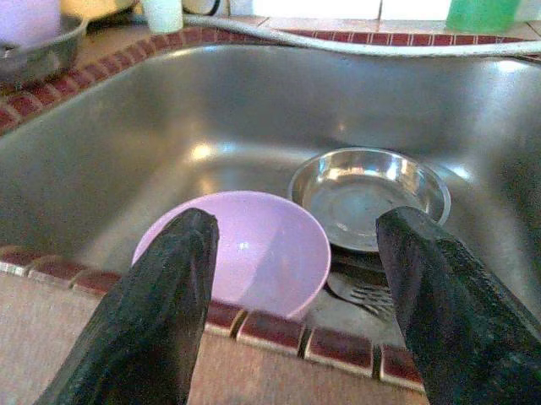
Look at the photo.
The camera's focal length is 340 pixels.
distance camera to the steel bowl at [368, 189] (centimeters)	37.3
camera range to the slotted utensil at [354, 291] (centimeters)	28.3
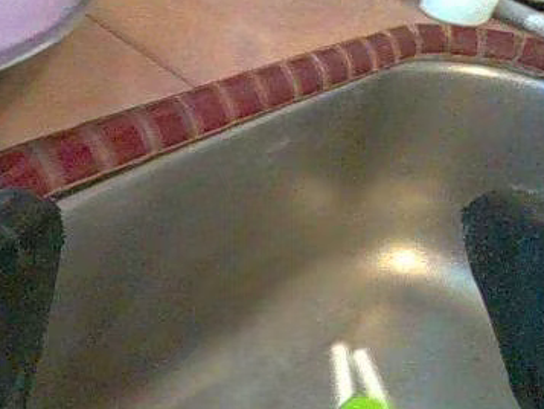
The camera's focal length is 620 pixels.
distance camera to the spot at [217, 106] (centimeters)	23.6
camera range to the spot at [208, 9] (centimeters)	29.7
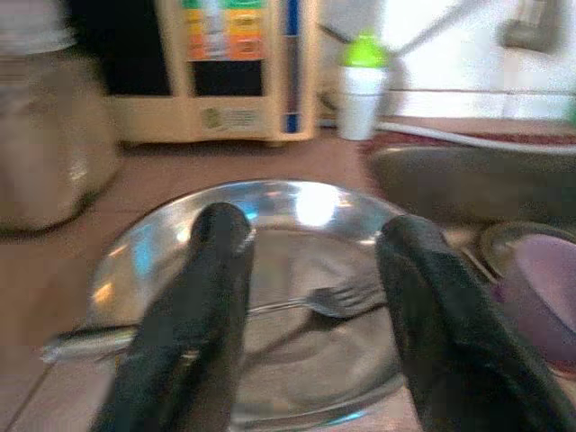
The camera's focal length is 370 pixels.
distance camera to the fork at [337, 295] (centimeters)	21.7
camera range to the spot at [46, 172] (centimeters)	23.9
